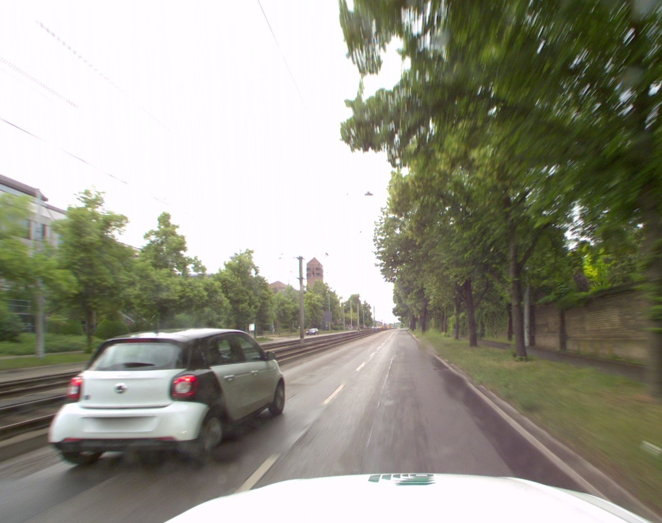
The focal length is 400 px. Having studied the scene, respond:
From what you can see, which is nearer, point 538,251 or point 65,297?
point 538,251

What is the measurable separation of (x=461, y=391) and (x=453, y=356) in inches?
289

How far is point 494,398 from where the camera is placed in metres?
6.80

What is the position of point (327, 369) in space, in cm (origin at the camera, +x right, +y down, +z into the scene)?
(-6, 367, 1357)

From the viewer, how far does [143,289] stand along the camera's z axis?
29839 mm

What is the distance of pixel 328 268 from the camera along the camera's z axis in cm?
3322

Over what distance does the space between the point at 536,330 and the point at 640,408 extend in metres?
16.9

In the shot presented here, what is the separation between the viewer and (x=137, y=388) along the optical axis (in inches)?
155

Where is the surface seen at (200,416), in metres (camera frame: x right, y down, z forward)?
(-1.38, 1.67, 4.40)

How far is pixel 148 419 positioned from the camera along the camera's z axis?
12.2 feet

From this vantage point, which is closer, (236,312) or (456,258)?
(456,258)

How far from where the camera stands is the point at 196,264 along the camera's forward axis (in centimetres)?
3933

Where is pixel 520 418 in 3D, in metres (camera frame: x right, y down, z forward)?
(2.77, 2.24, 5.22)

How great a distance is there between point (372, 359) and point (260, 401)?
36.4 feet

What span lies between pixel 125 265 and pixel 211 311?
1430 centimetres

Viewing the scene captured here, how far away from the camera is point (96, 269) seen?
27700 millimetres

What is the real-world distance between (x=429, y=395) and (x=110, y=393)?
5.88 m

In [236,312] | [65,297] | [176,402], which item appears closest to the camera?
[176,402]

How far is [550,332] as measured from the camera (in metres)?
18.2

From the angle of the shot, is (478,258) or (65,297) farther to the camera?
(65,297)

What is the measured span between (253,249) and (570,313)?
43.9m

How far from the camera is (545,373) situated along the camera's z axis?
8.71m

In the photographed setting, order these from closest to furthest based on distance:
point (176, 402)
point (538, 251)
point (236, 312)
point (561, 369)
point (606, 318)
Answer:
point (176, 402), point (561, 369), point (606, 318), point (538, 251), point (236, 312)
